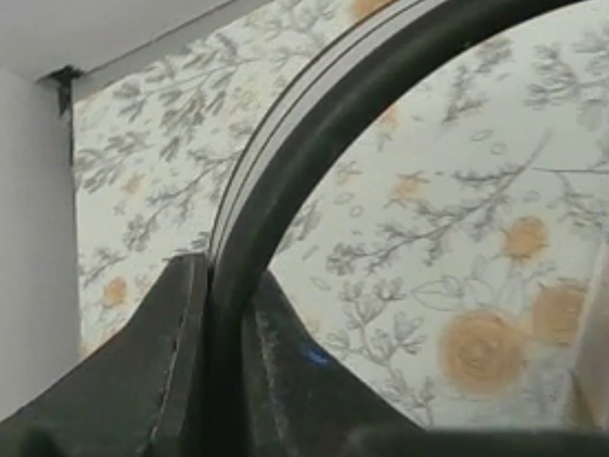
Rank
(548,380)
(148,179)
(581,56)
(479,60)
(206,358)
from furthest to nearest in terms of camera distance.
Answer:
(148,179)
(479,60)
(581,56)
(548,380)
(206,358)

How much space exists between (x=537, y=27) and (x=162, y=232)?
24.4 centimetres

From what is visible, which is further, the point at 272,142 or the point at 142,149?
the point at 142,149

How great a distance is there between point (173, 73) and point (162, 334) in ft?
1.541

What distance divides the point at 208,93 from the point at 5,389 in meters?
0.219

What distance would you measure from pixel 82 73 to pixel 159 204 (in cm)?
16.2

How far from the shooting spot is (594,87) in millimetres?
413

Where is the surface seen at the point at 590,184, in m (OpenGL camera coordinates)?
(0.128, 0.020, -0.402)

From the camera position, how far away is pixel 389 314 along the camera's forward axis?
1.424ft

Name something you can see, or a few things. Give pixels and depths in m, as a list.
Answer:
- thin black headband [426,29]: 0.122 m

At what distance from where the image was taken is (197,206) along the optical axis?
51.7cm

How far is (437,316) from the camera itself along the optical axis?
42.1 cm

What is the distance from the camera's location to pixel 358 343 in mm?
438

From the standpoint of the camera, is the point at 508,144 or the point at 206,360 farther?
the point at 508,144

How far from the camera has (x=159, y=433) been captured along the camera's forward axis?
80mm

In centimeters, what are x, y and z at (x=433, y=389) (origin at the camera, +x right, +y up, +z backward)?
(5.9, -7.4, -41.2)

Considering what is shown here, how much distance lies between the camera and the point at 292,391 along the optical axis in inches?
3.60

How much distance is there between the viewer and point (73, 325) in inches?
22.77
